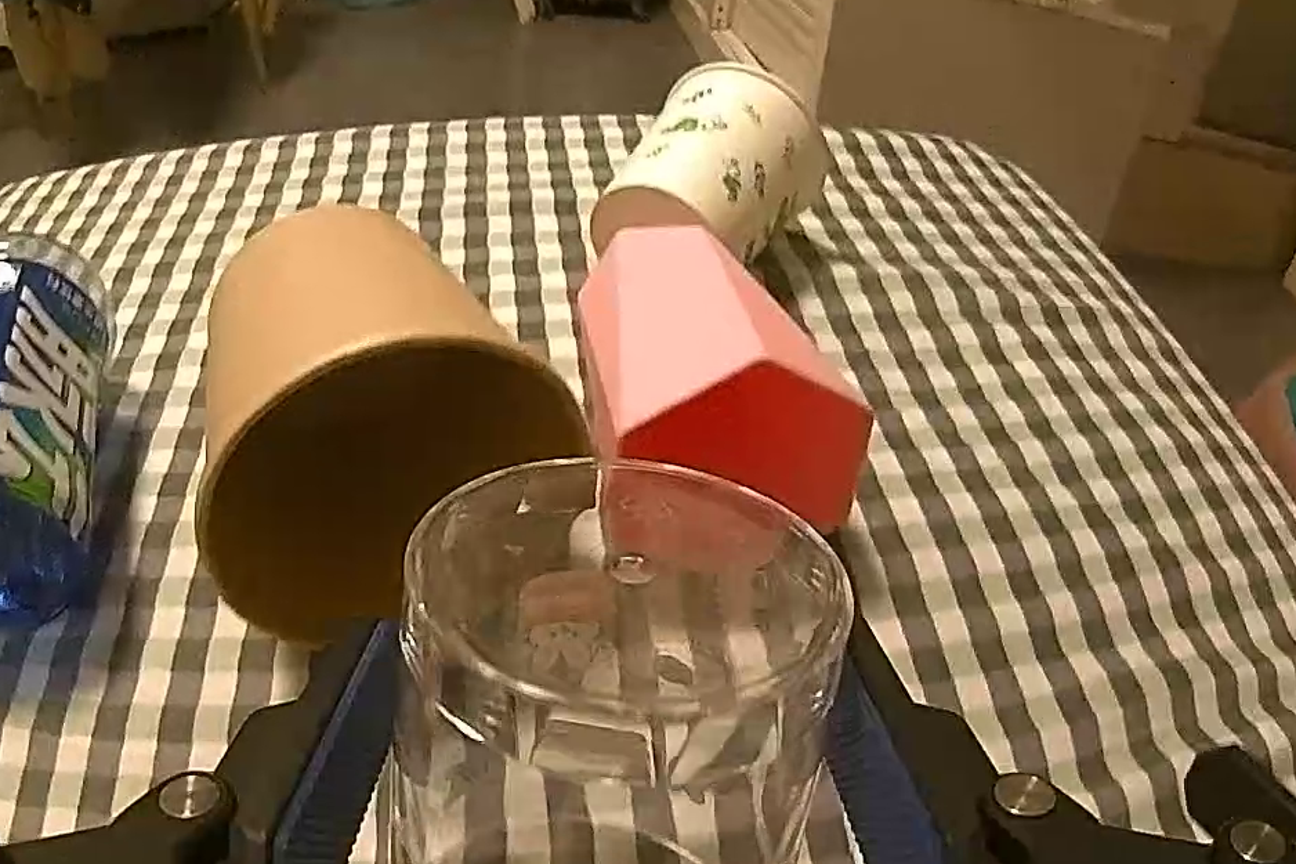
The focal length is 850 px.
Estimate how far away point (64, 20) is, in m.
1.355
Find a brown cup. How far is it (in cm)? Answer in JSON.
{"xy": [339, 474], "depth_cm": 21.3}
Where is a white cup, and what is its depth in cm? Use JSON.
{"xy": [730, 156], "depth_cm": 27.4}
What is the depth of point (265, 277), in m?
0.183
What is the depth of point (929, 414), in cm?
26.5
